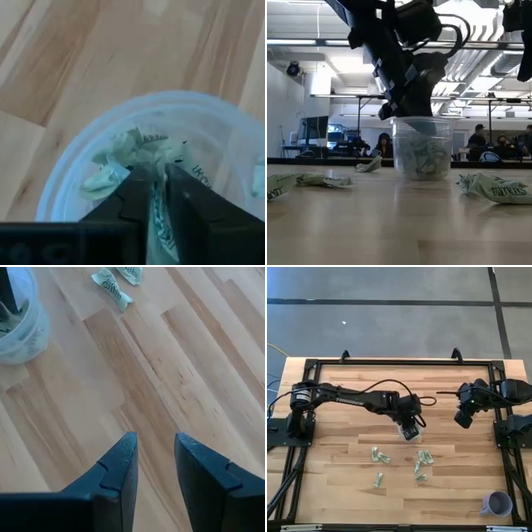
The cup seen at x=78, y=172 lies at roughly 160 mm from the camera.
Measured sideways from the fingers, the position of the cup seen at x=78, y=172 is 51 mm left.
